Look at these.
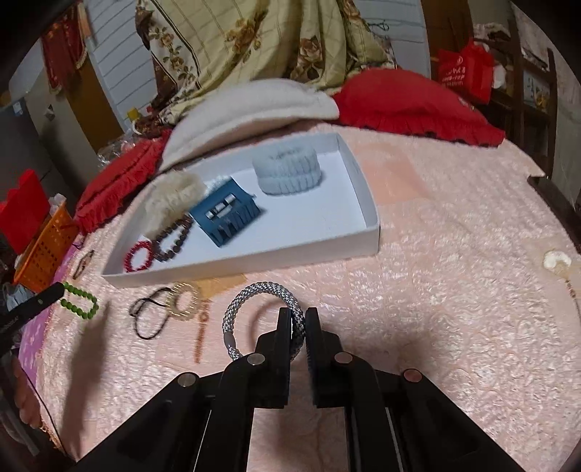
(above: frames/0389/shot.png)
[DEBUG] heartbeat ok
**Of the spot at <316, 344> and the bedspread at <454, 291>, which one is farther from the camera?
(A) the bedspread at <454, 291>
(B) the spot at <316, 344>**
(A)

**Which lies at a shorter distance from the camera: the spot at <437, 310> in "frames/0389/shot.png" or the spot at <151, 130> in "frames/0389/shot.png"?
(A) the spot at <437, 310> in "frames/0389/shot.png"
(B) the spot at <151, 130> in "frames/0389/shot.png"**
(A)

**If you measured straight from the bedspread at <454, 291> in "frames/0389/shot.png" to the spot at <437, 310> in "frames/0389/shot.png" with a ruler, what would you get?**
2.5 cm

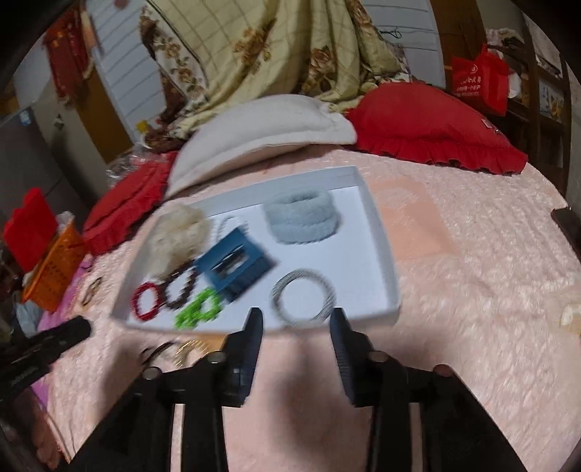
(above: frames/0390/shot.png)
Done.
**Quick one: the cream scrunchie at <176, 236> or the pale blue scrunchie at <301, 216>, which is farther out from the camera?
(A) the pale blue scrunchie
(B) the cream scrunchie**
(B)

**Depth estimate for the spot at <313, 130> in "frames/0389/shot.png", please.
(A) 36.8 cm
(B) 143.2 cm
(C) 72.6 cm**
(A)

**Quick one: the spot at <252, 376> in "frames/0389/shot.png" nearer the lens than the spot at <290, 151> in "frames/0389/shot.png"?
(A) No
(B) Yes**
(B)

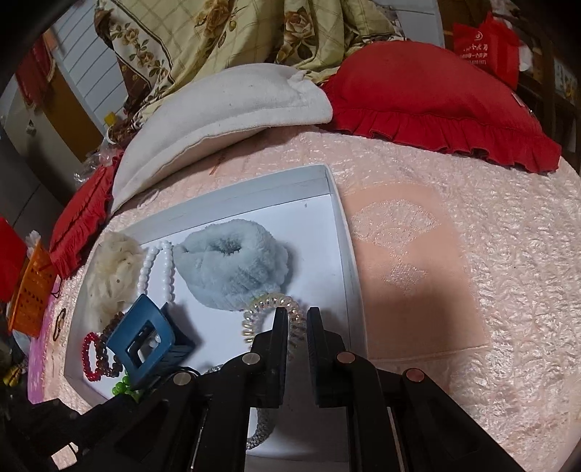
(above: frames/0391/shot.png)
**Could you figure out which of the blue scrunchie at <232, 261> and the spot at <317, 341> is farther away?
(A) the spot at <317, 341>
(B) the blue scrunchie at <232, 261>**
(B)

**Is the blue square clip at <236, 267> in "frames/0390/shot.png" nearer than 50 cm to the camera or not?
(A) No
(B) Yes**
(B)

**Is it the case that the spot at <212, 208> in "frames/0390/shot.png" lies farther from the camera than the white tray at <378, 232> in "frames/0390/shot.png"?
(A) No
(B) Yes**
(B)

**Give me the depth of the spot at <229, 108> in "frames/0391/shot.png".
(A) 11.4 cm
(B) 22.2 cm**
(B)

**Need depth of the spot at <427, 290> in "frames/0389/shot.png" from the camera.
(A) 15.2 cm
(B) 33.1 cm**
(A)

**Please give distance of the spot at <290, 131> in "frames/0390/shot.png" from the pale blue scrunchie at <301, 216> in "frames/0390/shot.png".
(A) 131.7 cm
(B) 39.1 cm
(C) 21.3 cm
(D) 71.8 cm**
(C)

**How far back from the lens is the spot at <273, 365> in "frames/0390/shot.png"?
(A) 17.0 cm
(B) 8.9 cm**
(A)

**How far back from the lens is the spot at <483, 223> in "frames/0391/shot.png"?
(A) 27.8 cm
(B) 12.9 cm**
(B)

